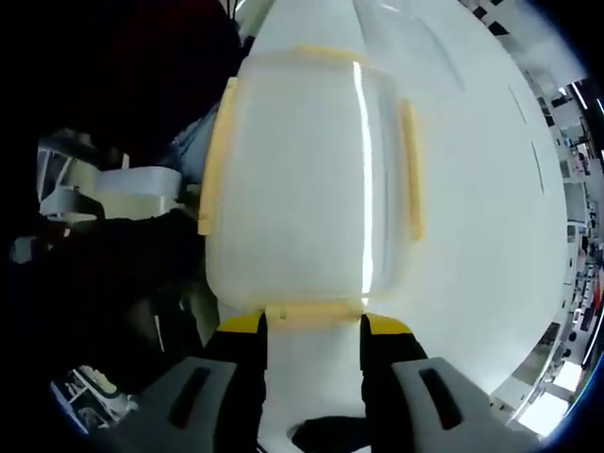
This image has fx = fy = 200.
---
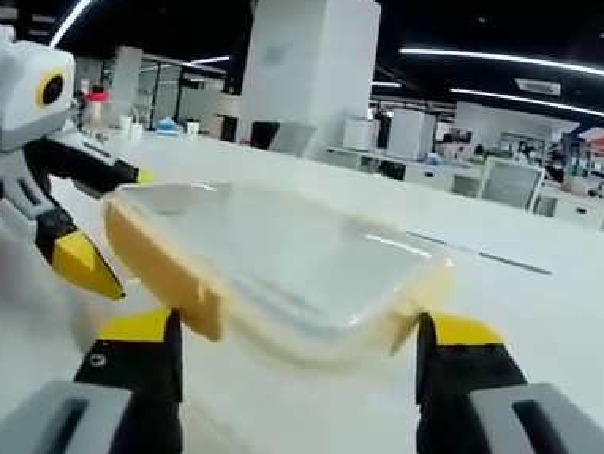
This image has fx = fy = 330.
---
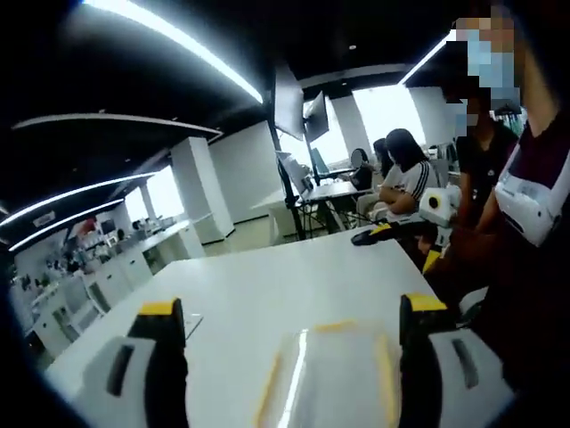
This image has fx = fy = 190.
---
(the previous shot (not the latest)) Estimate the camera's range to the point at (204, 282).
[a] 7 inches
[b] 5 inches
b
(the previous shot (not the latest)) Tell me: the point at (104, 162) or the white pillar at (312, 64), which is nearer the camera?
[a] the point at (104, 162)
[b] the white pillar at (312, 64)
a
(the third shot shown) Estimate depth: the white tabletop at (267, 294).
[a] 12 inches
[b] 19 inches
b
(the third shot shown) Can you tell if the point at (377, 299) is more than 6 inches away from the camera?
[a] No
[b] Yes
b
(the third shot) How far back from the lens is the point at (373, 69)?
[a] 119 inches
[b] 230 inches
a
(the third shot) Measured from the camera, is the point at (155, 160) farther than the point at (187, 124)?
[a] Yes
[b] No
a
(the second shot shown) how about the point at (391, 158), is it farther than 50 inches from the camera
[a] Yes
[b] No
a
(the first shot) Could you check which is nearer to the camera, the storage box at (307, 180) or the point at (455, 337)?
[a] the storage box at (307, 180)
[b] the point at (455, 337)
a
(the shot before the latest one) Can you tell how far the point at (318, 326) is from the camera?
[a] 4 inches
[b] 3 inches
a
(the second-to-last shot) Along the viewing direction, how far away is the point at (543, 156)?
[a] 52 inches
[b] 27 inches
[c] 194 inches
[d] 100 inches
c
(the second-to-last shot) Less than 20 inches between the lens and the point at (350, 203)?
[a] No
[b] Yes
a
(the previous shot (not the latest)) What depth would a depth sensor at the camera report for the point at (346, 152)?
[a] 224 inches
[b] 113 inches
b
